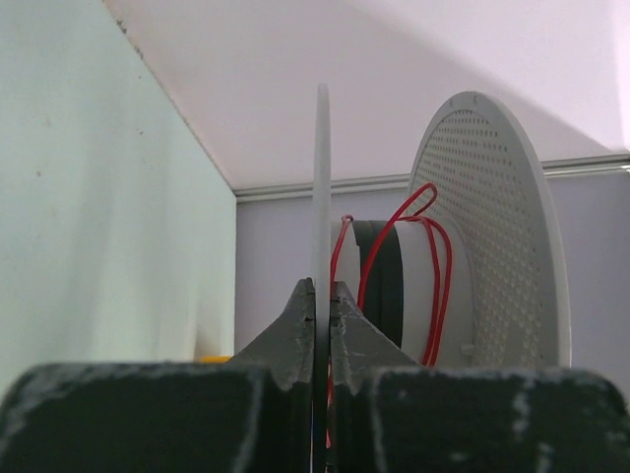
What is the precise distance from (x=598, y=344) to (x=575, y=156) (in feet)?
1.39

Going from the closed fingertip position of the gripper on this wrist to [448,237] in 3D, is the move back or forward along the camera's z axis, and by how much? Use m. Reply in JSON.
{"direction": "forward", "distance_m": 0.032}

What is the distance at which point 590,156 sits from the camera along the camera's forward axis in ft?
3.14

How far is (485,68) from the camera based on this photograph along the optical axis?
66.9cm

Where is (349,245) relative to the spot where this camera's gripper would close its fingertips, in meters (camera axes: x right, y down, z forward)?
(0.013, -0.015, 0.046)

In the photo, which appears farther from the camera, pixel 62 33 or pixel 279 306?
pixel 279 306

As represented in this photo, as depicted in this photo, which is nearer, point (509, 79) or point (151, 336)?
point (151, 336)

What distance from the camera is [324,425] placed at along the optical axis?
3.41 inches

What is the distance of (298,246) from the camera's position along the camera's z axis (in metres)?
1.00

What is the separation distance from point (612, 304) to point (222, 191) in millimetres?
867

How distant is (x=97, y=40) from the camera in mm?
487

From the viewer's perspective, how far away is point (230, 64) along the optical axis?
2.092 ft

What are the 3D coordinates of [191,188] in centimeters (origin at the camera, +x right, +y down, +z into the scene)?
(-21.1, -8.2, 73.2)

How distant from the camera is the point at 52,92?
15.86 inches

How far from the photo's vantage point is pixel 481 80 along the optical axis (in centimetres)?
69.6

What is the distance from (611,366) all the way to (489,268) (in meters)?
0.91

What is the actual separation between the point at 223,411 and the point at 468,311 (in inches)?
6.03

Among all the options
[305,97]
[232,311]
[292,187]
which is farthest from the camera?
[292,187]

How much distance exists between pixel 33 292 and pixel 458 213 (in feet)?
1.15

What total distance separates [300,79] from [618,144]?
739mm

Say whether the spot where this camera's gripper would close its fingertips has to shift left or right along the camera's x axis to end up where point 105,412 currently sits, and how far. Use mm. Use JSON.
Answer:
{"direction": "left", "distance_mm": 19}

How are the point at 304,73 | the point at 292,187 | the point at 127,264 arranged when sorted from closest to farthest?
the point at 127,264
the point at 304,73
the point at 292,187

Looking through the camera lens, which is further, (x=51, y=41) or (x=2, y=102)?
(x=51, y=41)

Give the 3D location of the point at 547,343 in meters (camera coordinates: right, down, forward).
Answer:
(0.064, 0.029, 0.113)

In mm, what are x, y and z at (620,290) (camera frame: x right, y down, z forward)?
(661, 116, 884)

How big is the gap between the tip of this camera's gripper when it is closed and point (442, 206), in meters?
0.08

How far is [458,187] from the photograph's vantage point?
7.09 inches
